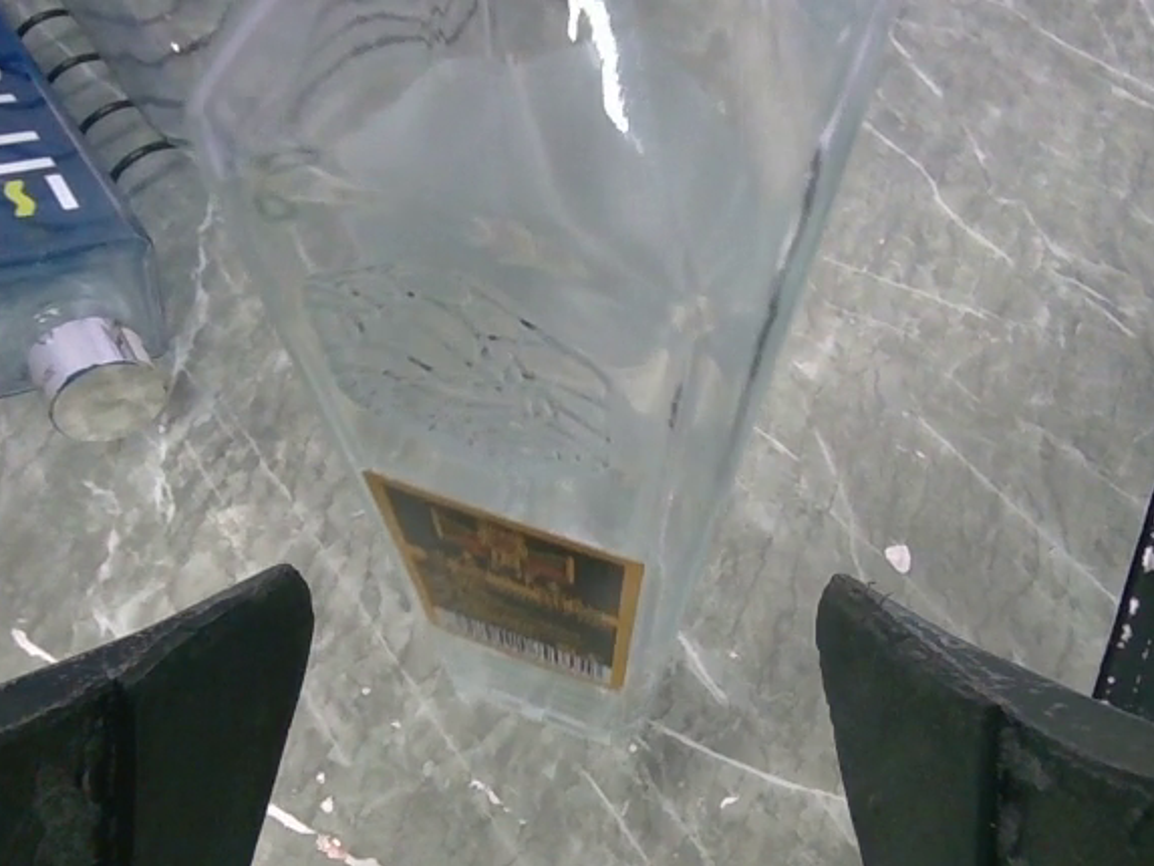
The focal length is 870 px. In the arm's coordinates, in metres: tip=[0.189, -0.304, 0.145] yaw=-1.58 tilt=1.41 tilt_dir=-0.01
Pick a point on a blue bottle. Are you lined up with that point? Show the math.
Blue bottle: pixel (31, 242)
Where the gripper would land, going straight down: (566, 764)
Gap right in the image ≈ -0.163 m
Gap up in the image ≈ 0.131 m
Image right, in the arm's axes = (cos(yaw), sin(yaw)) = (cos(-1.58), sin(-1.58)) = (-0.009, -1.000)
Image up, in the arm's axes = (-sin(yaw), cos(yaw)) = (1.000, -0.009)
Move = gap right · image right + gap up · image up = -0.163 · (-0.009, -1.000) + 0.131 · (1.000, -0.009) = (0.132, 0.162) m
Target = tip + move = (0.189, -0.304) + (0.132, 0.162) = (0.321, -0.142) m
Length of the move = √(0.132² + 0.162²) = 0.209 m
Lined up (within 0.02 m)? 0.209 ≥ 0.02, so no
